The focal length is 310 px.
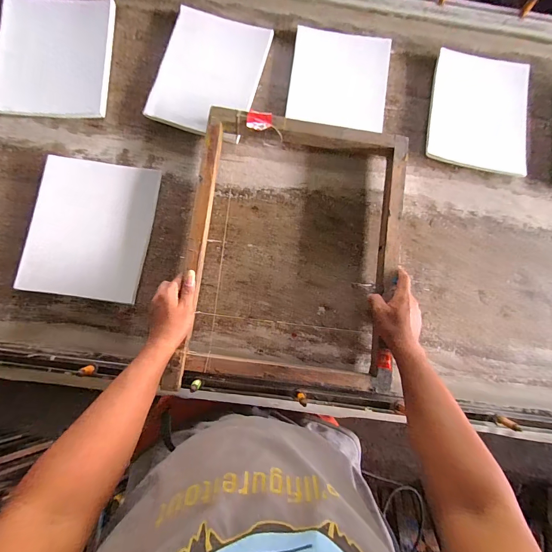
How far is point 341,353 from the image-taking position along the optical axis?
611 mm

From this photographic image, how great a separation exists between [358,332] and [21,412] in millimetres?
1328

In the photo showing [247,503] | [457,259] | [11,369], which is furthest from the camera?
[457,259]

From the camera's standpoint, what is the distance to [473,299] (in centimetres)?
63.4

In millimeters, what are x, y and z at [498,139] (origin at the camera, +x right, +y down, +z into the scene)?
(478, -294, 671)

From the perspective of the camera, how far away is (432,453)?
1.325ft

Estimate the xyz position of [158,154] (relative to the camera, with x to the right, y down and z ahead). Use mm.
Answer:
(-243, -251, 643)

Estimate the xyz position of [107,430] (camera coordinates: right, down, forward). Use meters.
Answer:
(-0.210, 0.193, 0.389)

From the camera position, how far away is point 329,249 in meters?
0.640

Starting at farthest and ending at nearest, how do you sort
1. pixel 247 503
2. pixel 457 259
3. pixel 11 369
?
1. pixel 457 259
2. pixel 11 369
3. pixel 247 503

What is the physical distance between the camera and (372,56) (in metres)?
0.677

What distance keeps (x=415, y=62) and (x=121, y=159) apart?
2.247 feet

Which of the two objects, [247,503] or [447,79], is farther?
[447,79]

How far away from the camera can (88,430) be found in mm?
377

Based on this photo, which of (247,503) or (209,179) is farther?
(209,179)

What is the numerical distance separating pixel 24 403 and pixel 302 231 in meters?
1.309

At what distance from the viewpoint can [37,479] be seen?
322 mm

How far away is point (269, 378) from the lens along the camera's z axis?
1.846 ft

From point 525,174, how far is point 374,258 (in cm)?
37.0

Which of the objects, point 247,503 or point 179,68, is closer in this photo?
point 247,503

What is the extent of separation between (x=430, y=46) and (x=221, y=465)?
0.913m

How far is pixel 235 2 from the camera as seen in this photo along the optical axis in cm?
69.5

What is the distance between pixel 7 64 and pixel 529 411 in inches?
48.66
